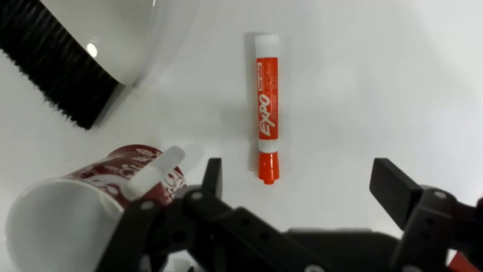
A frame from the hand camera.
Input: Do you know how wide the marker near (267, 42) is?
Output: 0.6 inches.
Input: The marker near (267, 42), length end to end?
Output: 4.7 inches.
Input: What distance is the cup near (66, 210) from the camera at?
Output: 8.4 inches.
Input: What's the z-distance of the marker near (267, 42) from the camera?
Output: 8.5 inches.
